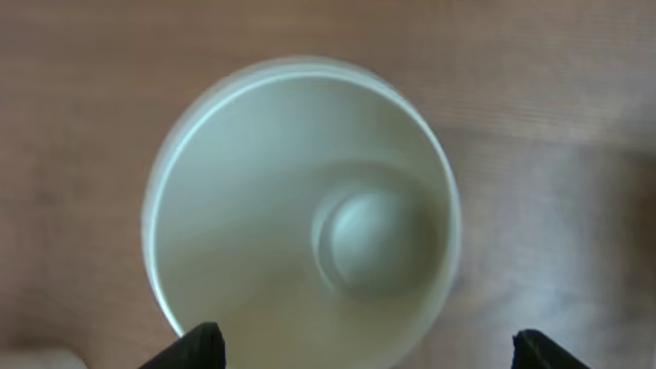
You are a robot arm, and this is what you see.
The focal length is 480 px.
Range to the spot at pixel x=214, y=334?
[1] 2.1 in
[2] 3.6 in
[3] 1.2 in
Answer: 2
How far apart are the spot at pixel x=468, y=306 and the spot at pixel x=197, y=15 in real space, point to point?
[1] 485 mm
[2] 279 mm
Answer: 2
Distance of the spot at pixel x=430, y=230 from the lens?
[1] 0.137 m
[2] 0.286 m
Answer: 2
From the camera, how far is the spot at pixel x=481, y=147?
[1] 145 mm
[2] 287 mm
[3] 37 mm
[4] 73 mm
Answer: 2
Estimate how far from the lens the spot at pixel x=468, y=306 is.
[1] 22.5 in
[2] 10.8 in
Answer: 2
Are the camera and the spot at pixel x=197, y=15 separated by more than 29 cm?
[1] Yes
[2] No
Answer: 1
